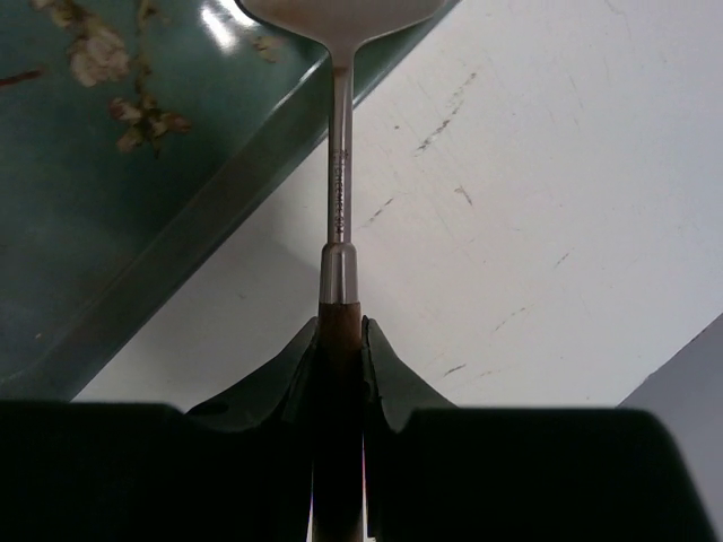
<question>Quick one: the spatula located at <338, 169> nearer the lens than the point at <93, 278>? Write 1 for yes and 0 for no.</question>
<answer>1</answer>
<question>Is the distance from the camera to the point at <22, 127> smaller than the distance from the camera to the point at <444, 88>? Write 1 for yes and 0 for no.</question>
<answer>1</answer>
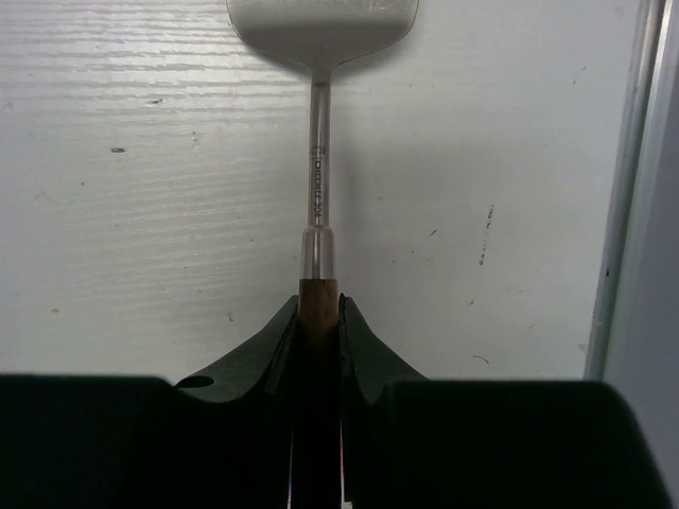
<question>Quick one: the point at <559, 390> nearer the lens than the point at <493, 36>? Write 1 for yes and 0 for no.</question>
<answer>1</answer>
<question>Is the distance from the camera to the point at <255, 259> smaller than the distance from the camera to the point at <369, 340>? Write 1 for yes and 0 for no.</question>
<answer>0</answer>
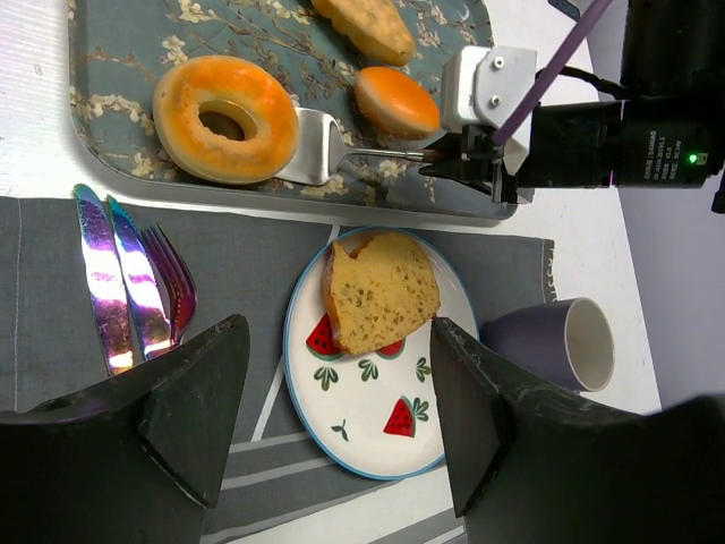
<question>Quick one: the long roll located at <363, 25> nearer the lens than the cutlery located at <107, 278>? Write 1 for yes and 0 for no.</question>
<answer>0</answer>
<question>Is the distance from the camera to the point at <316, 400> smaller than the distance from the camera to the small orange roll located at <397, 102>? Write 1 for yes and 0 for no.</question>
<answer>1</answer>
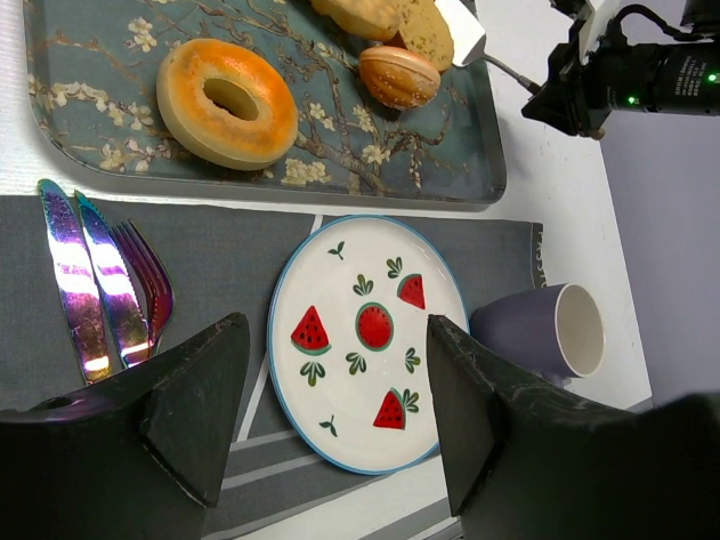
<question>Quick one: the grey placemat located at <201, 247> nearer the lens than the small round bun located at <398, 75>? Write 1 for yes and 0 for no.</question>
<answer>1</answer>
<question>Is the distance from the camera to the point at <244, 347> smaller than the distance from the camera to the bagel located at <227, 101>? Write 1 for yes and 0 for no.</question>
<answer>1</answer>
